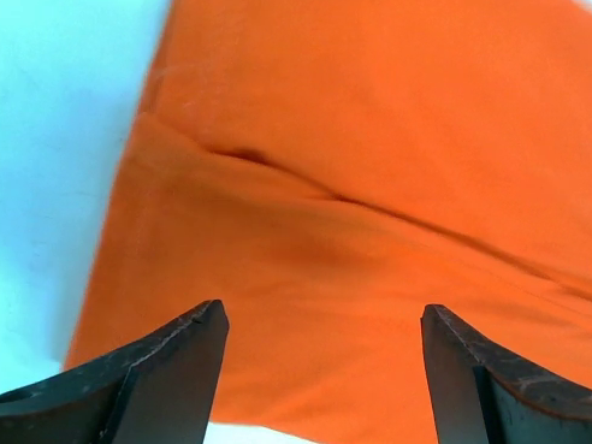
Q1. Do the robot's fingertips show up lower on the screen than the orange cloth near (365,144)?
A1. yes

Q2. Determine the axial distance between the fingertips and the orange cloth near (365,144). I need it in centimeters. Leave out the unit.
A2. 6.9

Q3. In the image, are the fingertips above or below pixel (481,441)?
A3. above

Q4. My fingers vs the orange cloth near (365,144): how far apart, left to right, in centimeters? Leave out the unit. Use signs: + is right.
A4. +1.5

